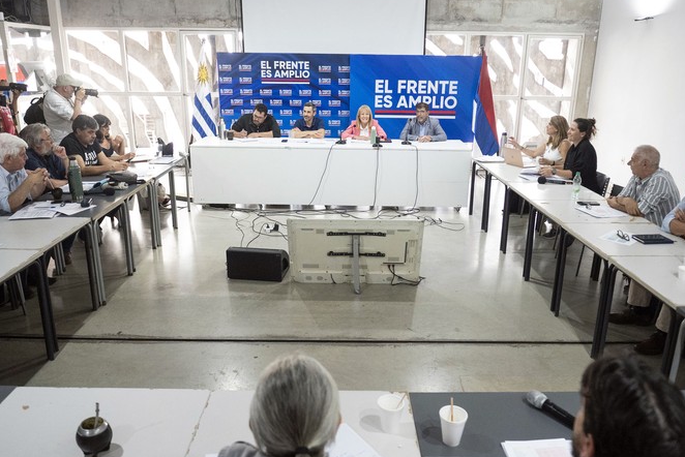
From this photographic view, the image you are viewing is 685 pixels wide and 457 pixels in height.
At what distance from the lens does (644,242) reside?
326 cm

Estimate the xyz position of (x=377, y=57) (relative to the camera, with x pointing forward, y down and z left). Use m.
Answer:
(8.02, -2.59, -0.52)

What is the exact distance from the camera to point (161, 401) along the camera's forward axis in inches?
71.2

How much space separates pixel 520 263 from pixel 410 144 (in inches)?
87.9

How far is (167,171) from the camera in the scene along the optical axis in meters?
5.45

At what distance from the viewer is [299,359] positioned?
3.83ft

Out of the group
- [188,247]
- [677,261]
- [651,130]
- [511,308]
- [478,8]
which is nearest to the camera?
[677,261]

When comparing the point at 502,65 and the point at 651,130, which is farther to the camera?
the point at 502,65

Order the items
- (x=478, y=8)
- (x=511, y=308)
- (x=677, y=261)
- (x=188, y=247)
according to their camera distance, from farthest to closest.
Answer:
(x=478, y=8), (x=188, y=247), (x=511, y=308), (x=677, y=261)

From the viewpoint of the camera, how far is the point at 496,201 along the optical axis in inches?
286

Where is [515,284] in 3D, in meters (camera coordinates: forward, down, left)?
(4.46, 0.48, -1.46)

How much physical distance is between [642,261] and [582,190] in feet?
6.16

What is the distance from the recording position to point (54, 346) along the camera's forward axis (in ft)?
10.8

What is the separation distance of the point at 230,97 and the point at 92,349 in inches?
220

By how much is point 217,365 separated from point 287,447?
2.29 meters

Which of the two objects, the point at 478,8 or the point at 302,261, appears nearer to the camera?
the point at 302,261

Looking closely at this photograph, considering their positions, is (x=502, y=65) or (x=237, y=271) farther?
(x=502, y=65)

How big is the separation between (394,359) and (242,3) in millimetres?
6782

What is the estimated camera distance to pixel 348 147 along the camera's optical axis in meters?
6.32

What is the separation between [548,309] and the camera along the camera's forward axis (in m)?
4.01

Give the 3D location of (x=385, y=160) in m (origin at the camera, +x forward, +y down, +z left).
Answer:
(6.35, -0.81, -0.51)

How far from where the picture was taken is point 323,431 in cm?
111

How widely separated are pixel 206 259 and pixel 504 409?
3.71 meters
